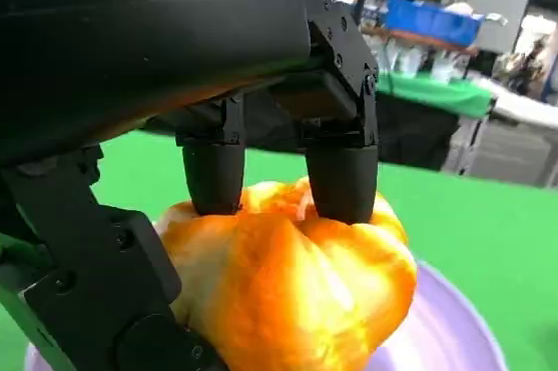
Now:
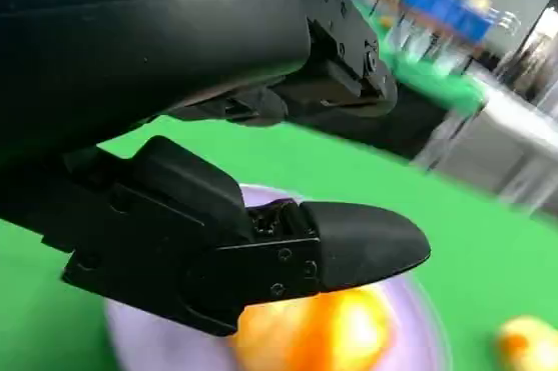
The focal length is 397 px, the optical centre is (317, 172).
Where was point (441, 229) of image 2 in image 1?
[475, 222]
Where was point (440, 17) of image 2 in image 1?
[424, 30]
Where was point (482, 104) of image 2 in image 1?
[493, 99]
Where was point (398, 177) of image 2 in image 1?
[415, 181]
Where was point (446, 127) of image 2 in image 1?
[463, 133]
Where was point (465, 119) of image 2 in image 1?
[480, 121]
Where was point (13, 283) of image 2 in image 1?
out of view
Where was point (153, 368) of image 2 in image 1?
out of view
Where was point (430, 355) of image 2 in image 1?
[486, 355]
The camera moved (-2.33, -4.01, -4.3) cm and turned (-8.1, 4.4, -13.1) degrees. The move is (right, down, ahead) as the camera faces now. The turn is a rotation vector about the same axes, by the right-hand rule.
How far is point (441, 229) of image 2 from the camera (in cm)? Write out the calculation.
Same point in image 1: (475, 222)
Lens distortion: small
Without the rotation = (475, 222) rotated by (8.1, -4.4, 13.1) degrees = (431, 195)
Parallax in y = 195 − 229 = -34 px
Pixels from centre = 195 − 172 = 23 px
Depth = (focal length × move down − pixels from centre × move ahead) ÷ parallax = (397 × (-4.01) − 23 × (-4.3)) ÷ (-34) = (-1591.97 − (-98.9)) ÷ (-34) = -1493.07 ÷ (-34) = 43.9 cm
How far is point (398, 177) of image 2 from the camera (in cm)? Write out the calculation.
Same point in image 1: (415, 181)
Lens distortion: small
Without the rotation = (415, 181) rotated by (8.1, -4.4, 13.1) degrees = (385, 144)
Parallax in y = 144 − 177 = -33 px
Pixels from centre = 144 − 172 = -28 px
Depth = (focal length × move down − pixels from centre × move ahead) ÷ parallax = (397 × (-4.01) − (-28) × (-4.3)) ÷ (-33) = (-1591.97 − 120.4) ÷ (-33) = -1712.37 ÷ (-33) = 51.9 cm
